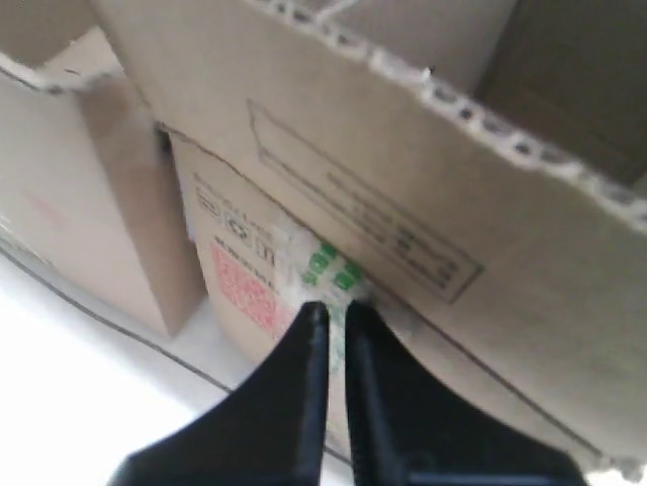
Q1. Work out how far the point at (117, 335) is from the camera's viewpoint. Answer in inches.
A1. 11.1 in

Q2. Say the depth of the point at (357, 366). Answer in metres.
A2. 0.093 m

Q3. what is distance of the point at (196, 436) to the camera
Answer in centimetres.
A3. 6.1 cm

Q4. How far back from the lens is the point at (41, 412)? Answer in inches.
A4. 10.0 in

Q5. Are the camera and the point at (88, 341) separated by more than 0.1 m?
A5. yes

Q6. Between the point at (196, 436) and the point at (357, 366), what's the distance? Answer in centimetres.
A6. 3.9 cm

